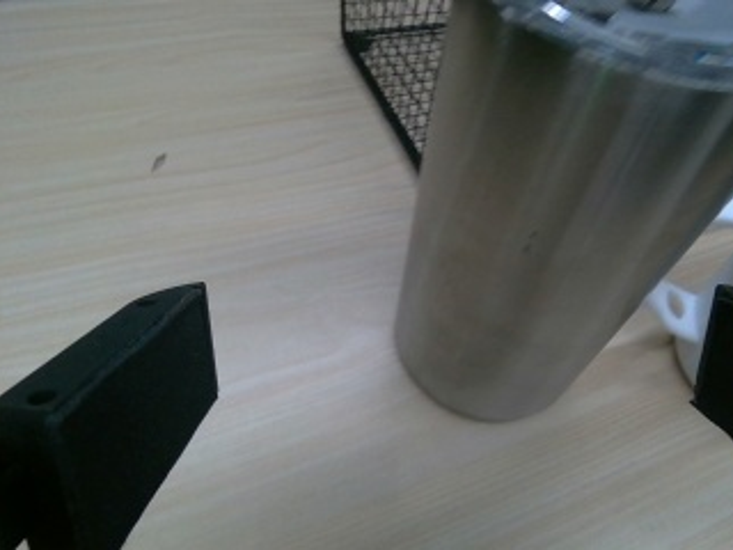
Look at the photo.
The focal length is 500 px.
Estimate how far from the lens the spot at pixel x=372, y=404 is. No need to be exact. 22 cm
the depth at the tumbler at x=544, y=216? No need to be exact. 13 cm
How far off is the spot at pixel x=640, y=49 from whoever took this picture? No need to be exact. 9 cm
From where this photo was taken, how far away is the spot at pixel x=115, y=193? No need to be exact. 28 cm
